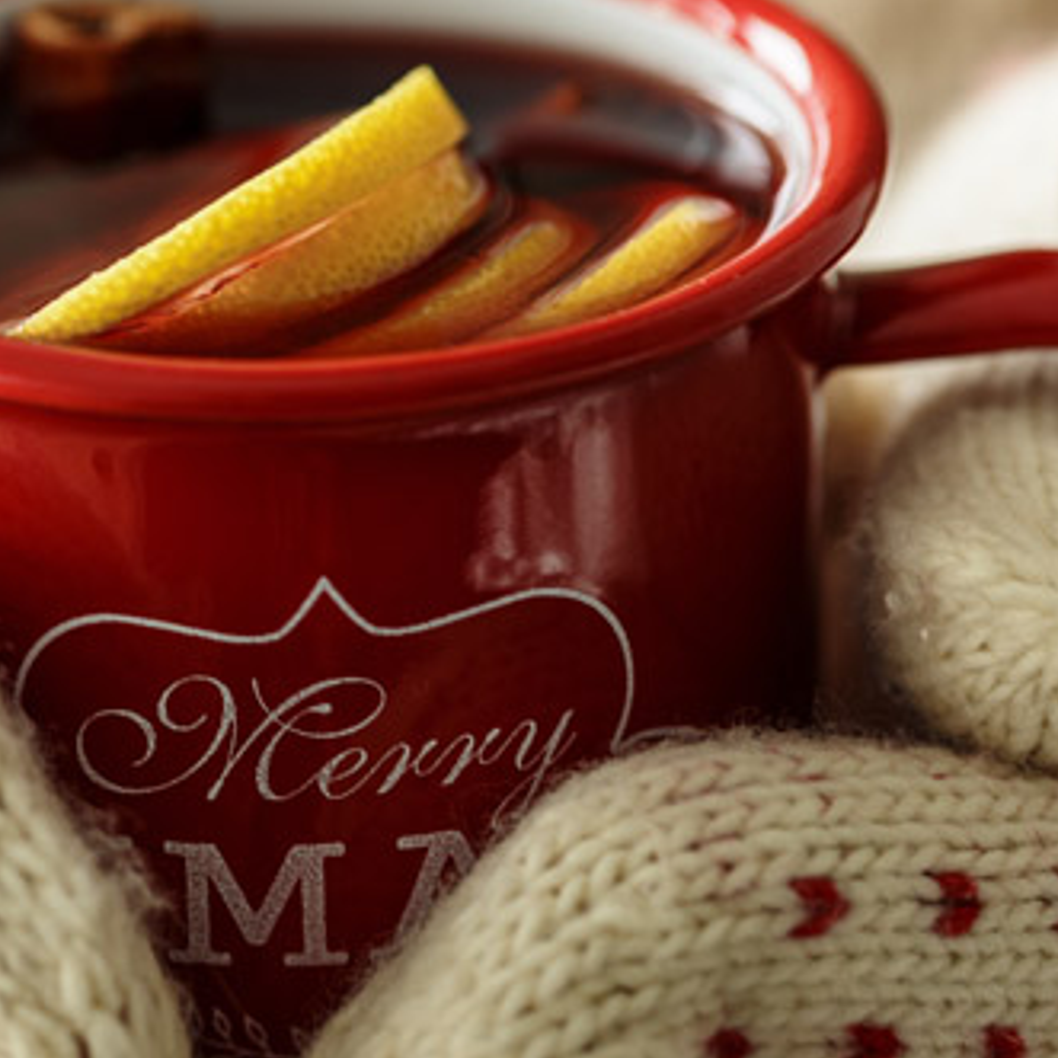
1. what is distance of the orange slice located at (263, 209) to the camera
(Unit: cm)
Along the camera's viewing axis, the orange slice located at (263, 209) is 24.2 centimeters out.
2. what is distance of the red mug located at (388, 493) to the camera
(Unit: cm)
Along the camera's viewing axis, the red mug located at (388, 493) is 22.5 centimeters out.
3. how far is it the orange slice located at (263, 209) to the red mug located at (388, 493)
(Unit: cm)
The distance of the orange slice located at (263, 209) from the red mug located at (388, 493) is about 2.9 centimeters.
